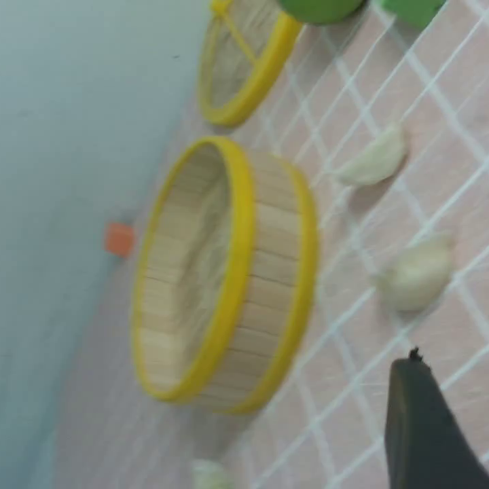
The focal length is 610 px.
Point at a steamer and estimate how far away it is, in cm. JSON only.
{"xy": [270, 272], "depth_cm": 41.5}
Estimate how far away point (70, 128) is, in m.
0.810
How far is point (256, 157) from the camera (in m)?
0.467
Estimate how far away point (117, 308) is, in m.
0.869
